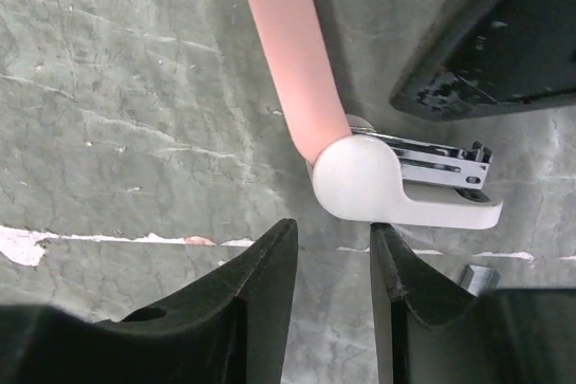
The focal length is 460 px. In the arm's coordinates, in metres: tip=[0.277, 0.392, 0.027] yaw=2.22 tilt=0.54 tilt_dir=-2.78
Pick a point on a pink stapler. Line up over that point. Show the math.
Pink stapler: at (390, 180)
Going straight down, the gripper lands at: (327, 210)
Error right in the image ≈ 0.016 m
Error up in the image ≈ 0.022 m
Image right, in the arm's axes = (cos(yaw), sin(yaw)) = (cos(2.22), sin(2.22)) = (-0.605, 0.797)
Image up, in the arm's axes = (-sin(yaw), cos(yaw)) = (-0.797, -0.605)
Move = error right × image right + error up × image up = 0.016 × (-0.605, 0.797) + 0.022 × (-0.797, -0.605) = (-0.027, -0.001) m
Target = tip + move = (0.277, 0.392) + (-0.027, -0.001) = (0.250, 0.391) m
Distance to move = √((-0.027)² + (-0.001)²) = 0.027 m
Lined up to begin with (within 0.02 m)? 0.027 ≥ 0.02, so no
